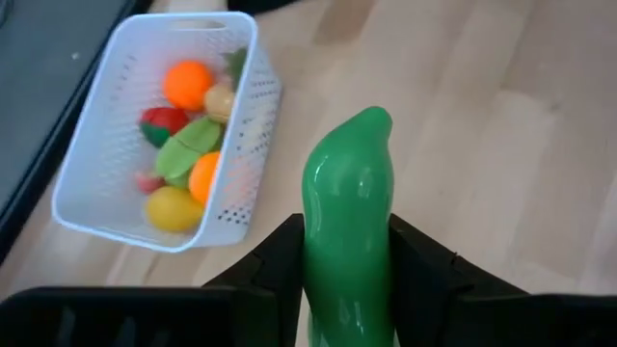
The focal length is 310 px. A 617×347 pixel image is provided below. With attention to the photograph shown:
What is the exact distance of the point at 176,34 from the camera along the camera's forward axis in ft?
0.954

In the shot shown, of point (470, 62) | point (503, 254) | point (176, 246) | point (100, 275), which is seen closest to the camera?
point (176, 246)

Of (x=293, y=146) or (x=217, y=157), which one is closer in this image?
(x=217, y=157)

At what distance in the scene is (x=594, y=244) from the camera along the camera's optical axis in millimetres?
224

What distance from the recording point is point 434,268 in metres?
0.067

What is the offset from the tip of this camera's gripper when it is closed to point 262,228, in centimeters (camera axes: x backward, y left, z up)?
(-17.8, 5.5, -2.9)

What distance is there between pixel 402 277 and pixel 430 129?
222 millimetres

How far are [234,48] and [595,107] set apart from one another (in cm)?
30.5

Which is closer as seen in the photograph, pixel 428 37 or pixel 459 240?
pixel 459 240

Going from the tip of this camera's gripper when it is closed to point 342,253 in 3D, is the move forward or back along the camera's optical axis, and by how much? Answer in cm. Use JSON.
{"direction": "back", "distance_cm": 3.2}

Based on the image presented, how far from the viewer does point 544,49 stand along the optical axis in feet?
0.874

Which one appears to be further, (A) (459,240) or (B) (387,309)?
(A) (459,240)

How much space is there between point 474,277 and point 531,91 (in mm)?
265

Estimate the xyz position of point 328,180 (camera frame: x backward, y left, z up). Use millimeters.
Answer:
(-76, -4, -1)

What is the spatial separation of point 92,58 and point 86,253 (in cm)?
23.3

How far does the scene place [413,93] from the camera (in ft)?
0.936

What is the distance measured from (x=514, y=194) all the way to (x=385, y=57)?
16.7 centimetres

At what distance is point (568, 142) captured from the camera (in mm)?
244

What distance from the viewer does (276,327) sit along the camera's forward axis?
62 mm

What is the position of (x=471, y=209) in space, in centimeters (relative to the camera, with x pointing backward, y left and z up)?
(-24.9, -12.9, -2.6)

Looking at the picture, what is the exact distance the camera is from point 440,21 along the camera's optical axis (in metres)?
0.297

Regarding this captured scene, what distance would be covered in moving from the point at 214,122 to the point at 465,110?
22.7 cm

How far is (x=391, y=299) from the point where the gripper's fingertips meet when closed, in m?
0.031

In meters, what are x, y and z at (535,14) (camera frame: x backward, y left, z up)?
(-0.276, -0.200, 0.145)

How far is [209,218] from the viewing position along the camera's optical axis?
21.4 cm

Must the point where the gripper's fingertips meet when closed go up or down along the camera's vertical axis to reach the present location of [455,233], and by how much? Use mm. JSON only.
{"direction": "down", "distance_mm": 26}

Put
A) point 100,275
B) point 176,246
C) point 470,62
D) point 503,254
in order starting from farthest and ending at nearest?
point 100,275 > point 470,62 > point 503,254 > point 176,246
